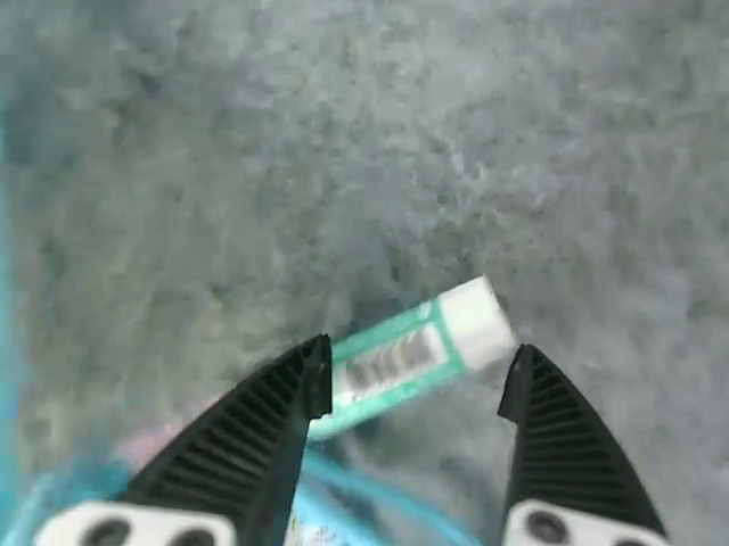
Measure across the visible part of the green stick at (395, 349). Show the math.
True size ≈ 2.0 cm
Edges: (383, 322), (416, 395)
Size in pixels = √((416 - 383)² + (395 - 322)²) = 80 px
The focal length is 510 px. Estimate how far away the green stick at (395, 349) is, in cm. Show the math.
Distance = focal length · true size / size in pixels = 510 · 2.0 / 80 = 12.8 cm
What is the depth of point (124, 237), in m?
0.150
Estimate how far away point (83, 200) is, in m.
0.151
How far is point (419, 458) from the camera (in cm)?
14.3
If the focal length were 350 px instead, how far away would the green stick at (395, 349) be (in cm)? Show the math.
Distance = focal length · true size / size in pixels = 350 · 2.0 / 80 = 8.8 cm
